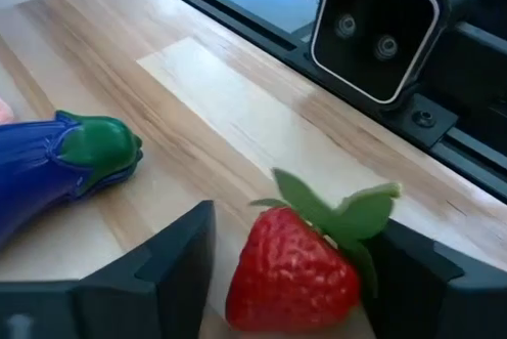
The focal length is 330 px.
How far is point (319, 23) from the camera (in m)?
0.138
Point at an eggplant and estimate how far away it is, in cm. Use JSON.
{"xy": [0, 171], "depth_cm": 9.5}
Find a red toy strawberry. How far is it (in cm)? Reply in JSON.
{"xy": [295, 284], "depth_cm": 8.2}
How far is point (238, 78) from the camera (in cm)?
16.4
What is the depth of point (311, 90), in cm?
15.9
